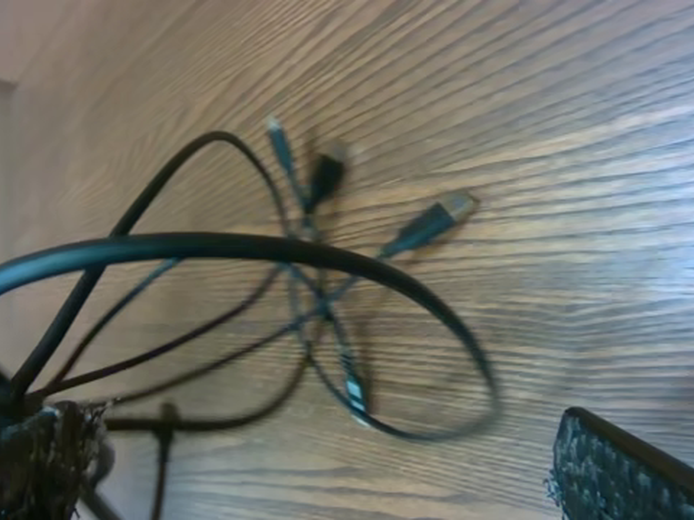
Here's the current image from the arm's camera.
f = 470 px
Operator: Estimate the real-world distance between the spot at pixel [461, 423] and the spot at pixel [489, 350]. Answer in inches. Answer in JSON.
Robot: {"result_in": 1.6}
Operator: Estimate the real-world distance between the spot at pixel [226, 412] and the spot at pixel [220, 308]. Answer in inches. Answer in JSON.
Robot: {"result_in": 3.3}
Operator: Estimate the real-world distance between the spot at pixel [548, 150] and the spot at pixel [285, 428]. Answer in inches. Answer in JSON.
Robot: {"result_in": 9.4}
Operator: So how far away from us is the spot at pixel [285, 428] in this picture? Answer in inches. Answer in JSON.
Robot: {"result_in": 12.7}
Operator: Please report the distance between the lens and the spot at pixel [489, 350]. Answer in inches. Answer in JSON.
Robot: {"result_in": 8.8}
